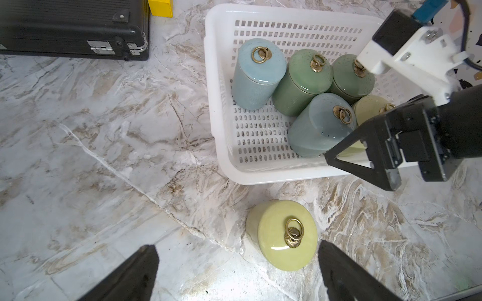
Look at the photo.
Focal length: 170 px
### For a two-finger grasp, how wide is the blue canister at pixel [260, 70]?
72 mm.

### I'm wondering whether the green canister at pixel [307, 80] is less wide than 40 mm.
No.

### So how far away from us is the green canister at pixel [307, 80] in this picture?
265 mm.

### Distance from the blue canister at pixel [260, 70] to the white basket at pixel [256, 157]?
138 mm.

